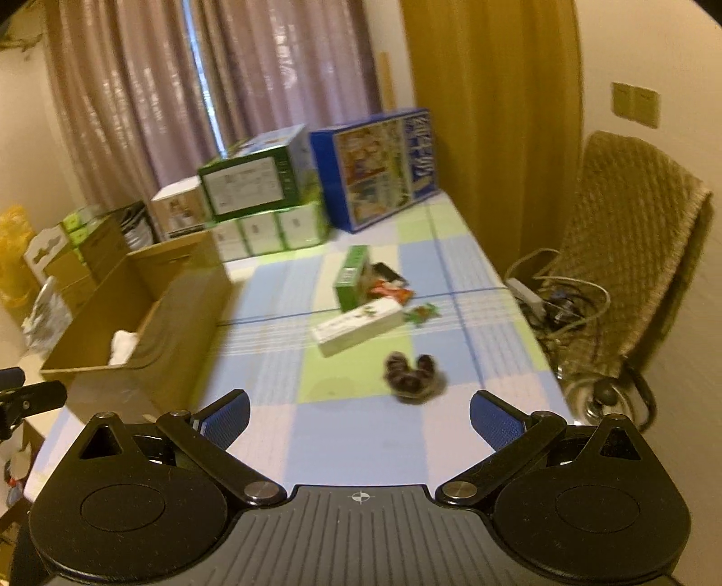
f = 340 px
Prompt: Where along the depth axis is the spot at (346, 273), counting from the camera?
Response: 0.500 meters.

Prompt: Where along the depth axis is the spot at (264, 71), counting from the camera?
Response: 1.251 meters.

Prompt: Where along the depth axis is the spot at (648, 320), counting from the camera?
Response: 0.535 meters.

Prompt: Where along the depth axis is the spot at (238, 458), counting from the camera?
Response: 0.343 meters.

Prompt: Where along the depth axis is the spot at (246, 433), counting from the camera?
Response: 0.372 meters.

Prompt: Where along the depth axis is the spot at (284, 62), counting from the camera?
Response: 1.210 meters.

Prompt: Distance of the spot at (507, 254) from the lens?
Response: 0.996 meters.

